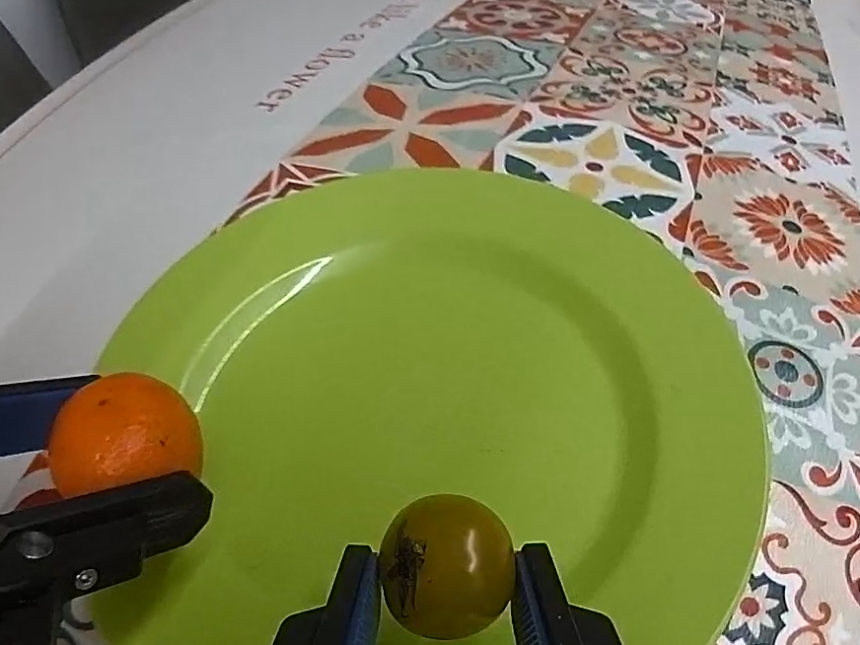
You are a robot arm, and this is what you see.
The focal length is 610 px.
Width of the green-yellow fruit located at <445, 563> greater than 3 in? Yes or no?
no
